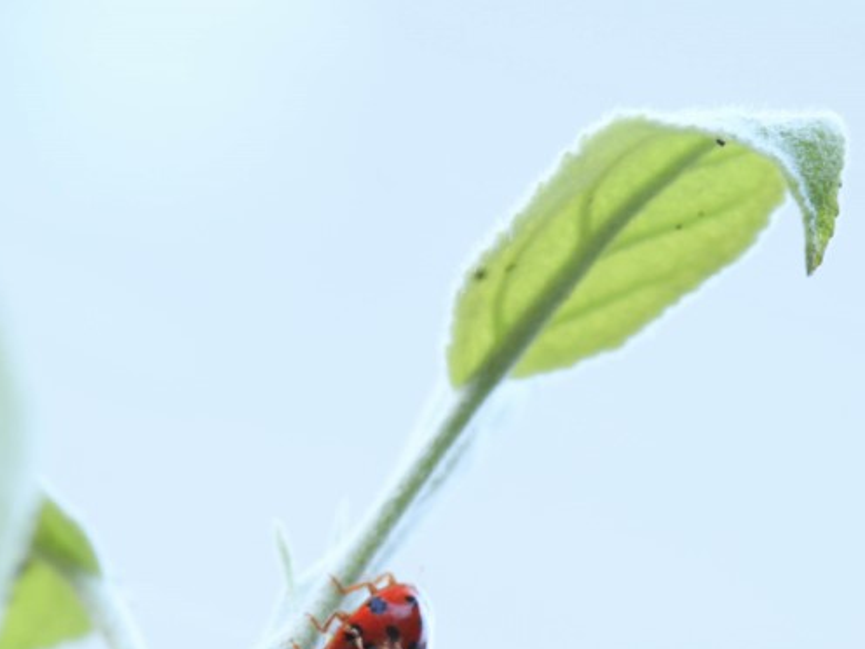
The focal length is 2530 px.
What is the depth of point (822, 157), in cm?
9.1
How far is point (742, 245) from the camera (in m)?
0.104
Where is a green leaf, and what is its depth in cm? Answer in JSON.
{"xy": [637, 231], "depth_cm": 10.4}
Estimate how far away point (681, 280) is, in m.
0.106
